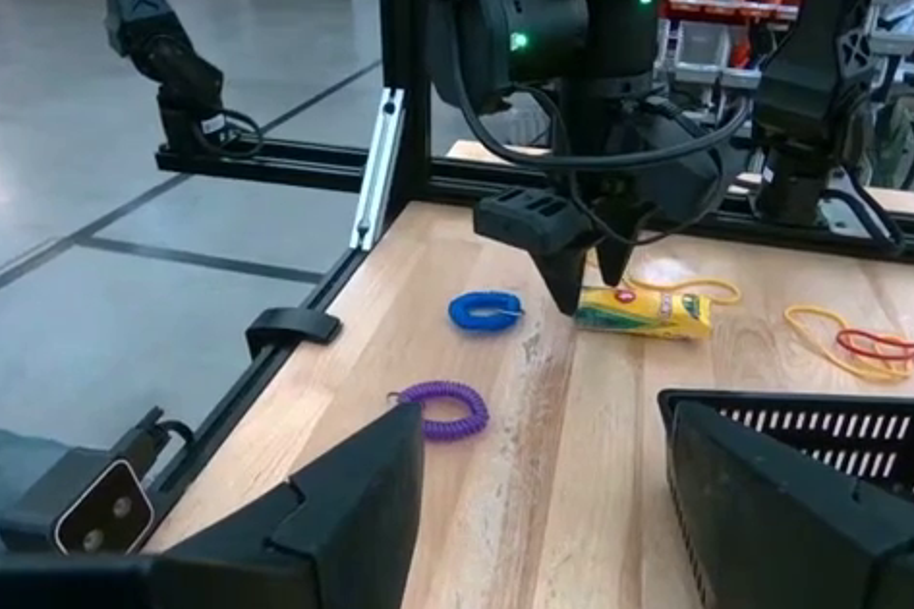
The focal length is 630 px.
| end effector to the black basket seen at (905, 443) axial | 18 cm |
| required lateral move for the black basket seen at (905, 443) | right |
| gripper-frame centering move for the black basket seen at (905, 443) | right: 21 cm, down: 12 cm |
